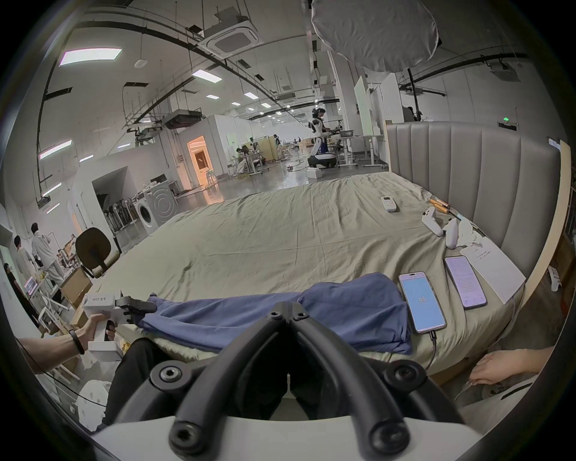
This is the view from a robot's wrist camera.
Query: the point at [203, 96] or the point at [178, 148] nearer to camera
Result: the point at [203, 96]
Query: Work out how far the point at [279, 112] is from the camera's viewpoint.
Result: about 6.32m
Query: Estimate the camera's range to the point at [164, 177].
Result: about 6.05m
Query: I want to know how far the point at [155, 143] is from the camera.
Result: about 5.50m
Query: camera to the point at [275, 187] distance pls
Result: about 3.51m
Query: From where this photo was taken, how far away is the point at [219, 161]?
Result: about 6.60m
